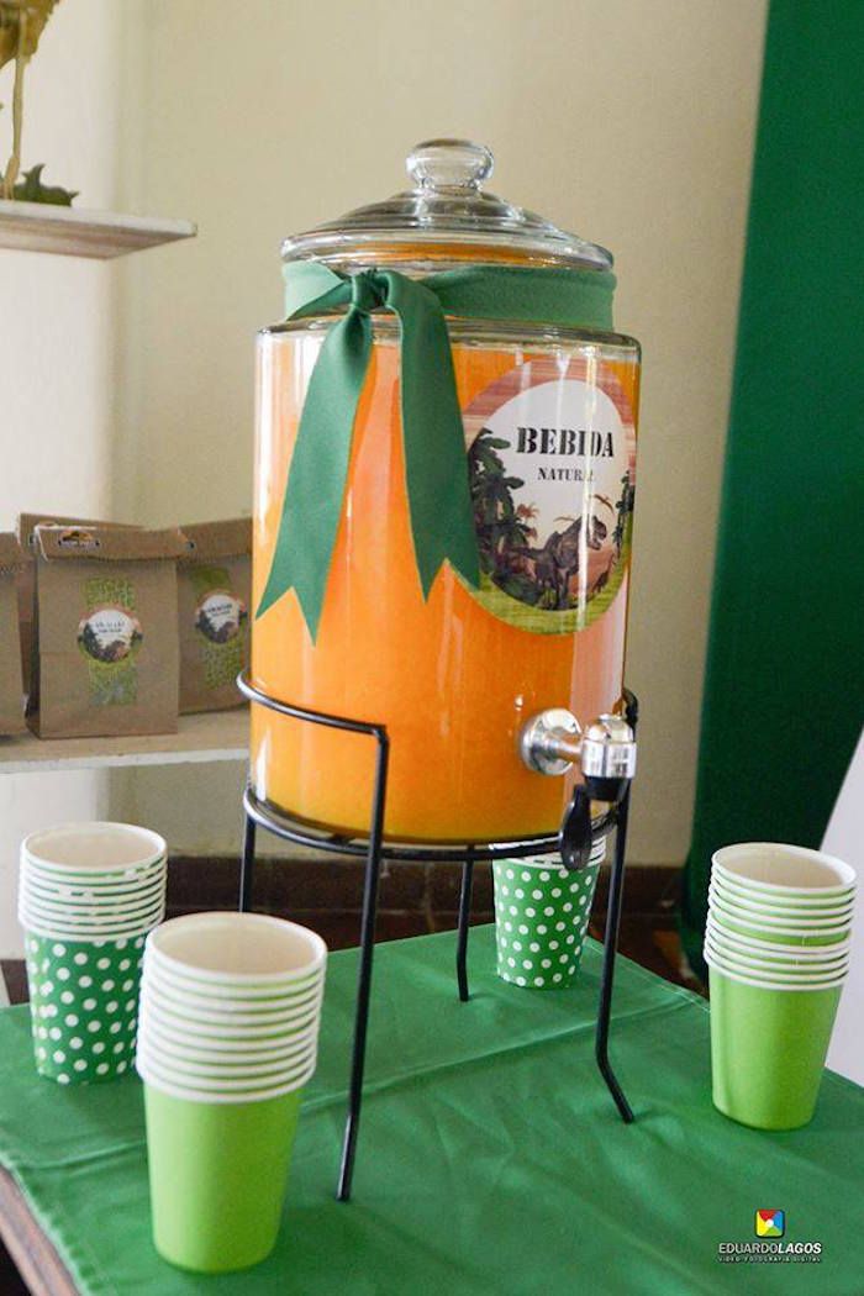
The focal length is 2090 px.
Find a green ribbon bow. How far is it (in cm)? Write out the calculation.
Pixel: (417, 405)
Opposite edges: (262, 615), (490, 267)
Span in the image = sqrt((490 - 262)^2 + (615 - 267)^2) = 416 px
Physical span: about 21.9 cm
Depth = focal length * physical span / span in the image = 2090 * 21.9 / 416 = 110.0 cm
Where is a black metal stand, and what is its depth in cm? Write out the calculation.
Pixel: (428, 855)
Opposite edges: (238, 680), (631, 1112)
Span in the image = sqrt((631 - 238)^2 + (1112 - 680)^2) = 584 px
Physical span: about 31.7 cm
Depth = focal length * physical span / span in the image = 2090 * 31.7 / 584 = 113.4 cm
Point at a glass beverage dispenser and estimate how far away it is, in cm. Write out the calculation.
Pixel: (437, 509)
Opposite edges: (416, 839), (463, 146)
Span in the image = sqrt((463 - 416)^2 + (839 - 146)^2) = 695 px
Physical span: about 37.4 cm
Depth = focal length * physical span / span in the image = 2090 * 37.4 / 695 = 112.5 cm
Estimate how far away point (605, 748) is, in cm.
109.0
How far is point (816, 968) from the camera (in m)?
1.135
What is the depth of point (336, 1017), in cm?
128.2
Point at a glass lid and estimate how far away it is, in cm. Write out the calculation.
Pixel: (446, 217)
Opposite edges: (288, 238), (611, 257)
Span in the image = sqrt((611 - 288)^2 + (257 - 238)^2) = 324 px
Physical span: about 17.9 cm
Depth = focal length * physical span / span in the image = 2090 * 17.9 / 324 = 115.5 cm
